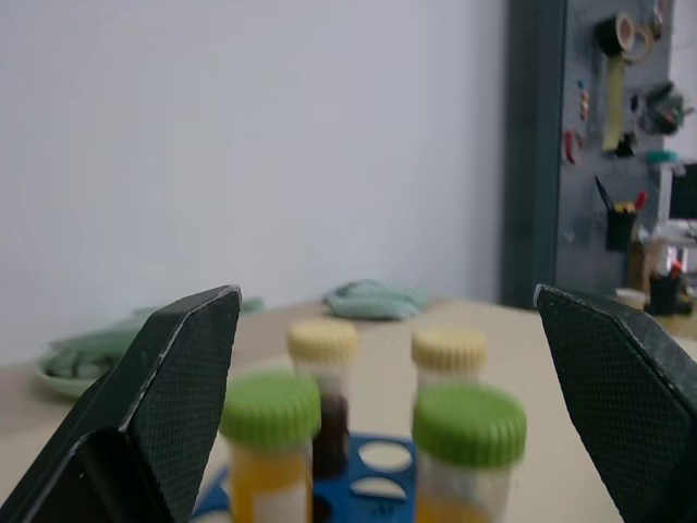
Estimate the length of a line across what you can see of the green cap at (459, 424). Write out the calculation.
Physical size ≈ 3.3 cm
Edges: (413, 420), (525, 431)
Size in pixels = √((525 − 413)² + (431 − 420)²) = 113 px
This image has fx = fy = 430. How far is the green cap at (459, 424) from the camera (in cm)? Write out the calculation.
Depth = focal length × physical size ÷ size in pixels = 430 × 3.3 ÷ 113 = 12.6 cm
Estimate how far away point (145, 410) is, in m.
0.059
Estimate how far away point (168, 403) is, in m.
0.064
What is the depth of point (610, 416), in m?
0.073
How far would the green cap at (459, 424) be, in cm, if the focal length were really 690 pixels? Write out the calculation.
Depth = focal length × physical size ÷ size in pixels = 690 × 3.3 ÷ 113 = 20.2 cm
